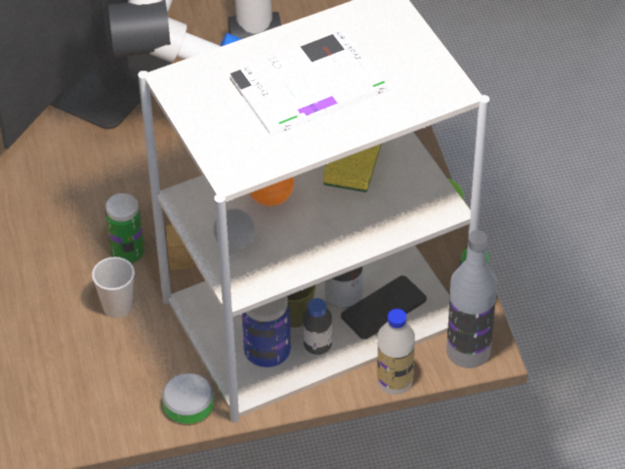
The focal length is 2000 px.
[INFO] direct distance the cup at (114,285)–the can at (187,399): 0.9 ft
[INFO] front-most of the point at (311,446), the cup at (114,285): The cup at (114,285)
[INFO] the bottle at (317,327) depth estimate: 11.0 ft
